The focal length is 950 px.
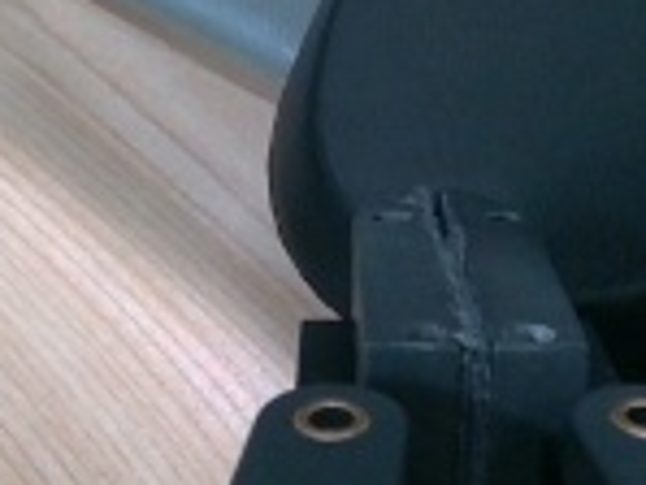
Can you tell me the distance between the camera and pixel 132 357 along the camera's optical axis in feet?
0.543

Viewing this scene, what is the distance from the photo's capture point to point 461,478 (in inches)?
3.14

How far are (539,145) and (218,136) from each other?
0.088 metres

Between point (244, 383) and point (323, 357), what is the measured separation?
6.9 cm

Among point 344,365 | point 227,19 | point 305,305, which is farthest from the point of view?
point 227,19

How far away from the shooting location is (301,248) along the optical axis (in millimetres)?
119

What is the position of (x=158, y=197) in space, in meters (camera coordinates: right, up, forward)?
(-0.031, 0.009, 0.181)

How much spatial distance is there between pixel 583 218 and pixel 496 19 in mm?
38

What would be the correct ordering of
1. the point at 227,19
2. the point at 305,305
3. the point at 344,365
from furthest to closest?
the point at 227,19
the point at 305,305
the point at 344,365

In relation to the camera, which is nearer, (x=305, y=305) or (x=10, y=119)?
(x=305, y=305)

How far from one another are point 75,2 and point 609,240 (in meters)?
0.158

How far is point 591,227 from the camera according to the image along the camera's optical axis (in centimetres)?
9.7

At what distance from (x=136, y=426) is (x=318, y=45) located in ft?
0.232

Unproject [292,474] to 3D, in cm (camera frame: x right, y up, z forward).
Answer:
(-0.2, -1.6, 6.6)

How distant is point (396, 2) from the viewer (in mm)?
134

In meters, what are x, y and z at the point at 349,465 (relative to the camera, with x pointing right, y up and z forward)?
(0.002, -0.016, 0.067)

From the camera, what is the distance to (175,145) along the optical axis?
0.186 m

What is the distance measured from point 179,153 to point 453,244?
0.103m

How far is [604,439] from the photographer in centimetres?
7.0

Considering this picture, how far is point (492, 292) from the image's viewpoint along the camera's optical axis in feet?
0.274

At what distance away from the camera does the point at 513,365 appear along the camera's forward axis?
0.249 feet
